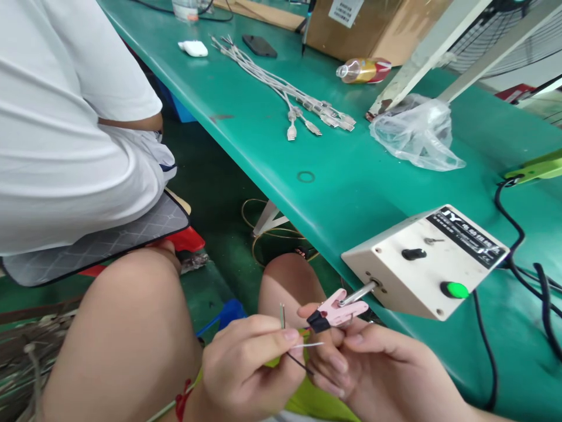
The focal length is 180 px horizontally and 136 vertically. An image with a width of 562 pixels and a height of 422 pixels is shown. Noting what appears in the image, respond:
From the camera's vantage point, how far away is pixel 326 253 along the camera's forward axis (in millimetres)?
235

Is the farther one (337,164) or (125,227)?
(125,227)

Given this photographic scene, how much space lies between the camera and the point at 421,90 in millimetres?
745

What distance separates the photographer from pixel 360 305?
0.557 ft

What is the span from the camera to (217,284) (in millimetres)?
869

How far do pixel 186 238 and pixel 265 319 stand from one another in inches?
30.04

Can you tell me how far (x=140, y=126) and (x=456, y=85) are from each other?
851 millimetres

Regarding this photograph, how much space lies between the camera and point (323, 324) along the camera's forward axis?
0.160 m

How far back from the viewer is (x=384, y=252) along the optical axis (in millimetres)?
181

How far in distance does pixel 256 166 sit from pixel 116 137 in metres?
0.303

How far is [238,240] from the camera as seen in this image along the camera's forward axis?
1009 mm

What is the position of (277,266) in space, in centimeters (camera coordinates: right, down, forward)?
(-0.8, 17.5, 43.2)

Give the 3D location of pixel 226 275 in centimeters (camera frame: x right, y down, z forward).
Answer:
(-27.6, 42.6, 91.0)

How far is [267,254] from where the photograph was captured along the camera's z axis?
99.7 centimetres

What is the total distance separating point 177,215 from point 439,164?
0.626m

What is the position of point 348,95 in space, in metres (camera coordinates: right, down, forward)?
(0.208, -0.474, 0.572)

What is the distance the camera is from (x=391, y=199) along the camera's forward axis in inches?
12.17

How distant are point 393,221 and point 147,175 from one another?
478mm

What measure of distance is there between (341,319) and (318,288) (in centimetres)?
23.5
